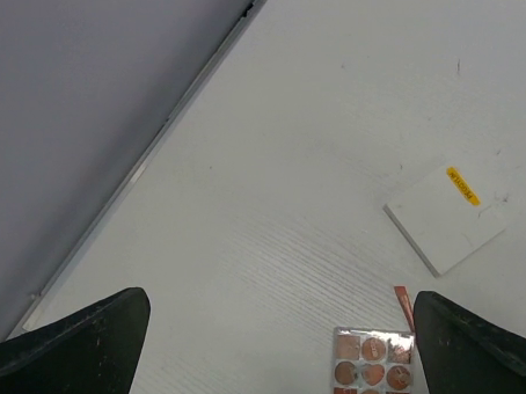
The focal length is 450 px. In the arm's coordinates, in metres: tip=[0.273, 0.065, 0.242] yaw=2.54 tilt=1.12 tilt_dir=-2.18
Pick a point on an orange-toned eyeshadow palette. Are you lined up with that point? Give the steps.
Orange-toned eyeshadow palette: at (370, 378)
Where the gripper would land, going straight down: (285, 334)
Offset right in the picture: about 0.068 m
Offset up in the picture: about -0.035 m
Picture right, in the arm's axes = (cos(yaw), sin(yaw)) = (cos(2.54), sin(2.54)) = (-0.824, 0.566)
Picture up, in the arm's axes = (-sin(yaw), cos(yaw)) = (-0.566, -0.824)
Move = offset right * picture right + offset up * picture up = 0.068 * (-0.824, 0.566) + (-0.035) * (-0.566, -0.824) = (-0.036, 0.067) m
Goal = tip + move = (0.273, 0.065) + (-0.036, 0.067) = (0.237, 0.132) m
Distance to move = sqrt((-0.036)^2 + 0.067^2) = 0.076 m
Lined up (within 0.02 m)? 0.076 >= 0.02, so no
